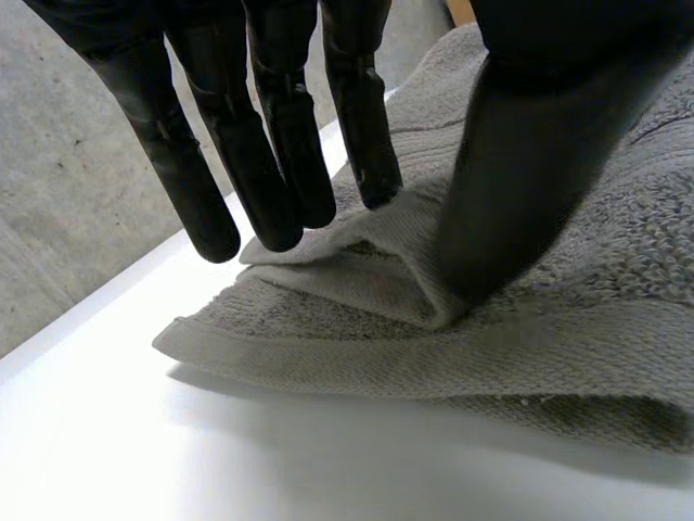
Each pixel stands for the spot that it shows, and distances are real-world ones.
Distance (the spot at pixel column 74, row 335, the spot at pixel column 3, row 128)	11.6 in
the spot at pixel column 112, row 205 distance from the spot at pixel column 120, row 276	3.9 in
farther one between the spot at pixel column 74, row 335 and the spot at pixel column 120, row 276	the spot at pixel column 120, row 276
the spot at pixel column 61, row 305 range from camera	20.8 in
